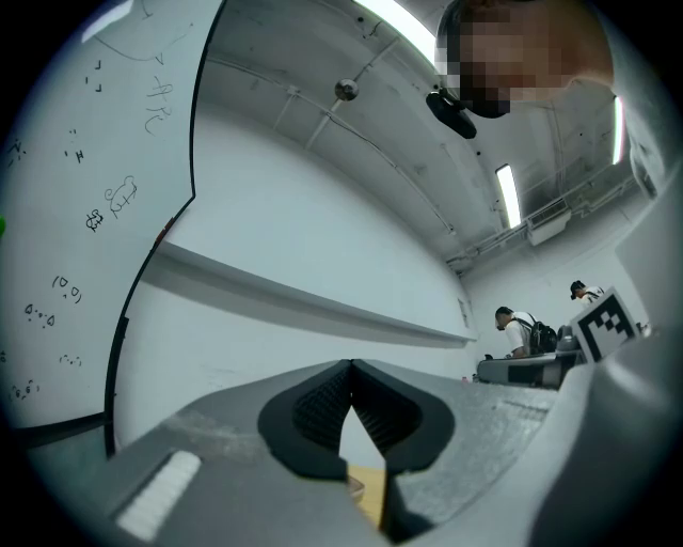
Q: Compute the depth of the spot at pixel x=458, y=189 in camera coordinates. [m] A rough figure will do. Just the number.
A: 1.98
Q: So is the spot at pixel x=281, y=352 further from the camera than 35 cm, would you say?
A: Yes
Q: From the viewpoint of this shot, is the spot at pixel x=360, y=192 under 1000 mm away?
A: No
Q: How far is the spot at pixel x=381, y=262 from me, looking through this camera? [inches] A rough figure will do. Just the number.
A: 53
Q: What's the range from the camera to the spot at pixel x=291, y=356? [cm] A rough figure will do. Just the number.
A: 74
